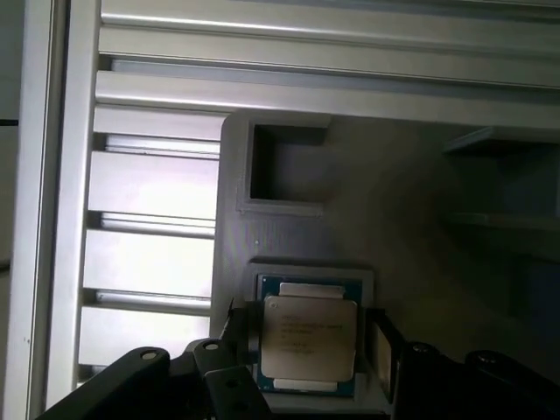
Operator: What's the camera's distance to the chip at x=311, y=338 in mm? A rough figure will do.
Robot: 159
Operator: Depth to the point at x=235, y=240, please. In mm, please. A rough figure will do.
Robot: 167
Operator: How far away from the viewer does the point at x=149, y=206 sit in mm? A rough figure will do.
Robot: 174
Operator: Tell me how far into the scene the point at x=252, y=311 sits, measured from the camera. In mm, please. A rough figure will do.
Robot: 159
Operator: What's the z-distance of the point at x=229, y=248 from the camera in mm? A rough figure will do.
Robot: 167
